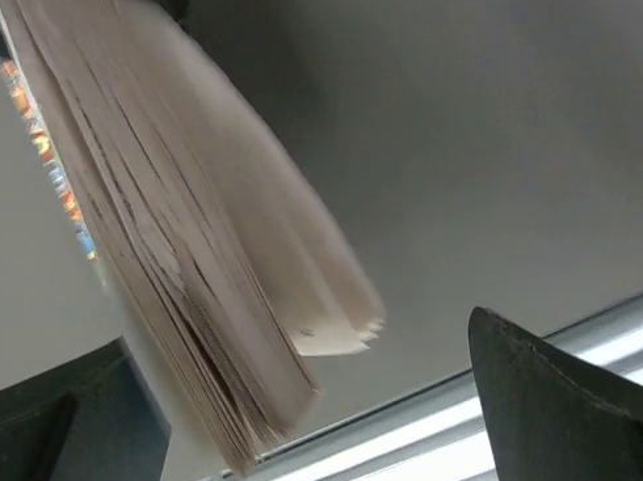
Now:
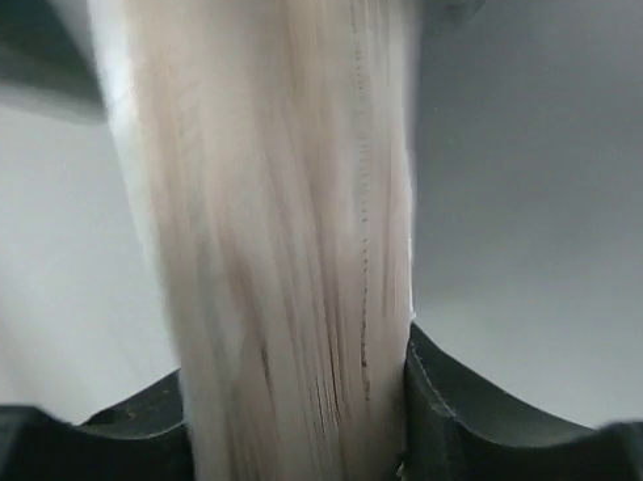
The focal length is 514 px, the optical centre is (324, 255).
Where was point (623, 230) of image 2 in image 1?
[421, 205]
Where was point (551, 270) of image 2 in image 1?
[373, 247]
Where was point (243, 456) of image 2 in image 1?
moved
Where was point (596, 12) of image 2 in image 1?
[373, 32]
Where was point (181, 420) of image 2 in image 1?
on the gripper
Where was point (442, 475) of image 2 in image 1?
on the gripper
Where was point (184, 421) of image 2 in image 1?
on the gripper
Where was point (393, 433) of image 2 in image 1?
moved
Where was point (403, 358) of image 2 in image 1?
on the gripper
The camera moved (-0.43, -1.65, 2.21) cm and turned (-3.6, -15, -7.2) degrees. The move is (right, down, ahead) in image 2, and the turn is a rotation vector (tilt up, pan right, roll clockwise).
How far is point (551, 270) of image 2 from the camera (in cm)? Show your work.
In image 1: (373, 247)
Lens distortion: small
With the camera's turn undone = (373, 247) rotated by (3.6, 15, 7.2) degrees = (518, 228)
Disparity in y = 228 − 270 = -42 px
Pixels from centre = 228 − 255 = -27 px
Depth = (focal length × move down − pixels from centre × move ahead) ÷ disparity = (514 × (-1.65) − (-27) × 2.21) ÷ (-42) = (-848.1 − (-59.67)) ÷ (-42) = -788.43 ÷ (-42) = 18.8 cm
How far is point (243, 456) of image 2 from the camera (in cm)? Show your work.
In image 1: it moved, so can't triangulate
Depth by eye ≈ 8.8 cm
